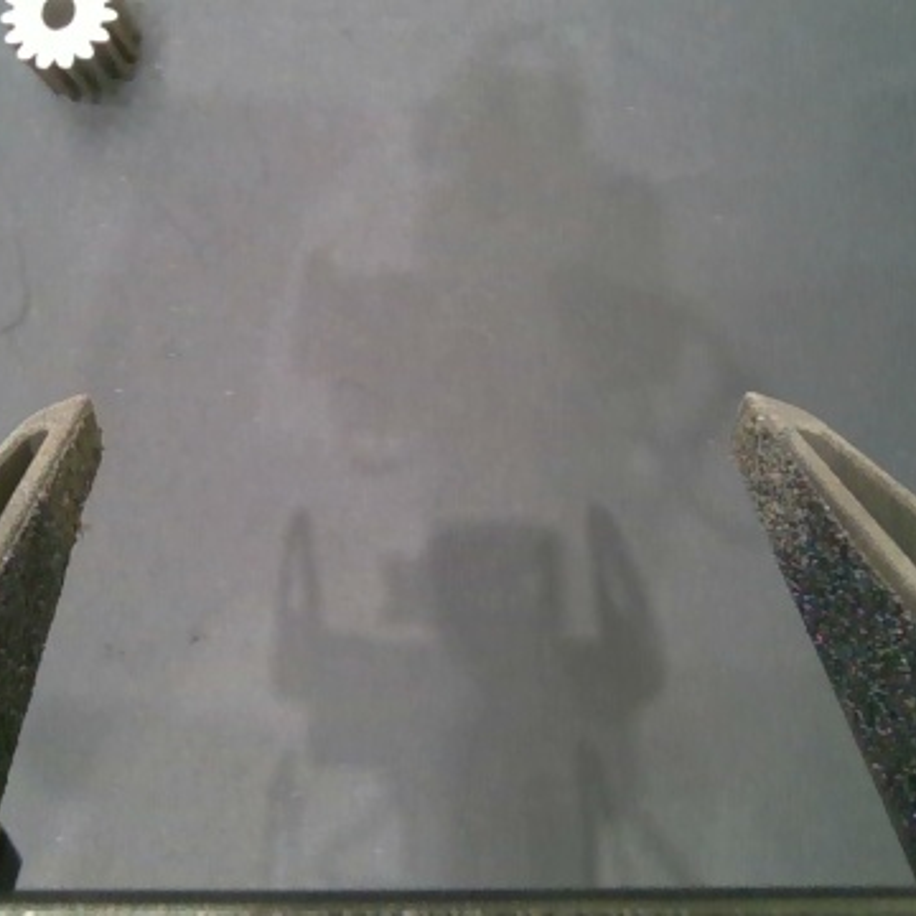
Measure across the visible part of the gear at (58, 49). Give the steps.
True span: about 4.2 cm
Edge pixels: (16, 49), (136, 49)
Apparent span = 136 - 16 = 120 px
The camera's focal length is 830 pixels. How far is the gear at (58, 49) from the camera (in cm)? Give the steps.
Depth = focal length * true span / apparent span = 830 * 4.2 / 120 = 29.1 cm
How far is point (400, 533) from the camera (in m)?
0.29
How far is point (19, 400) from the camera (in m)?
0.31
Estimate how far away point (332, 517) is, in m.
0.29
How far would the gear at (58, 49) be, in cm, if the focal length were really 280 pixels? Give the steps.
Depth = focal length * true span / apparent span = 280 * 4.2 / 120 = 9.8 cm
